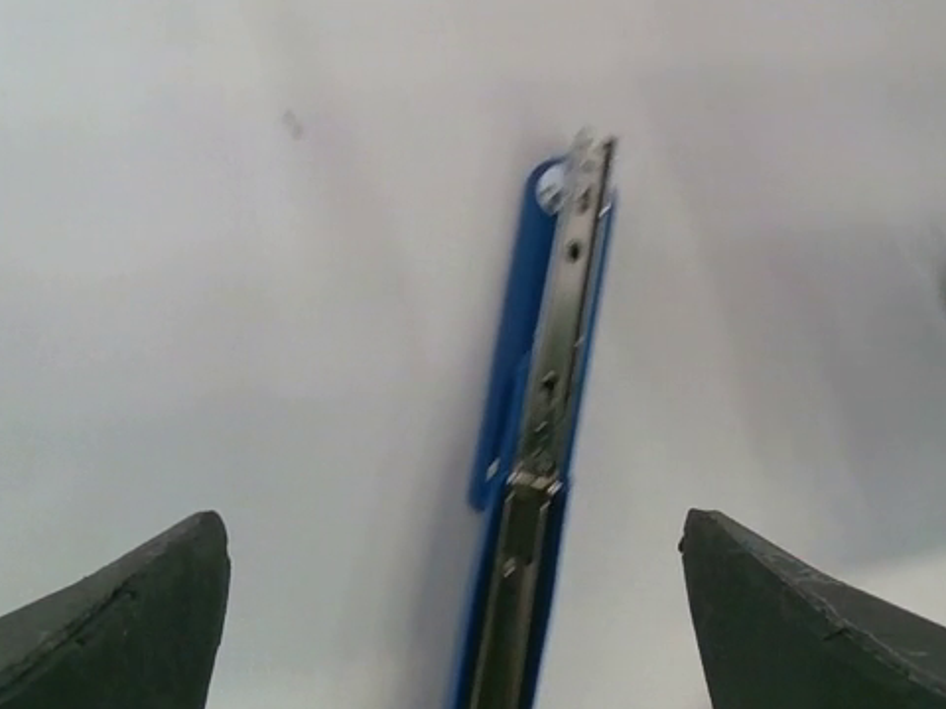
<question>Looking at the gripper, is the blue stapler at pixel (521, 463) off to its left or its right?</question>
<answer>To reach the blue stapler at pixel (521, 463), the hand has to go right.</answer>
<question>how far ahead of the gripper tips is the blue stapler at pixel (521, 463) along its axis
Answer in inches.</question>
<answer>Along the tool axis, the blue stapler at pixel (521, 463) sits beyond the tool tip by 3.0 in.</answer>
